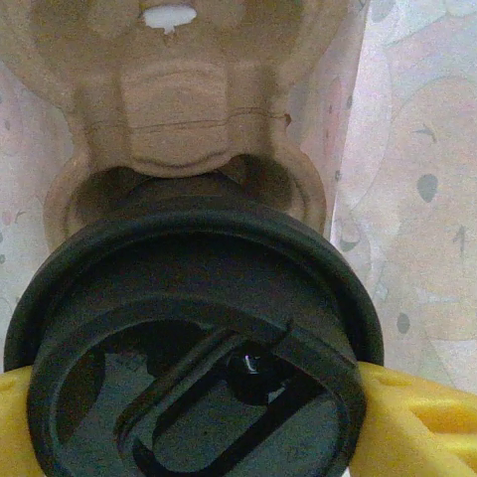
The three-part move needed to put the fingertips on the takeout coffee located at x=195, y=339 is 0 millimeters to the left, 23 millimeters up and 11 millimeters back.
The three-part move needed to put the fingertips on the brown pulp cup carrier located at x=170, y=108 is 8 millimeters to the left, 56 millimeters up and 57 millimeters forward.
